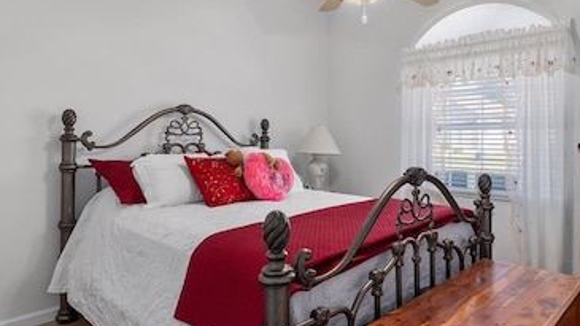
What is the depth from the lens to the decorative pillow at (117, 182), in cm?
261.1
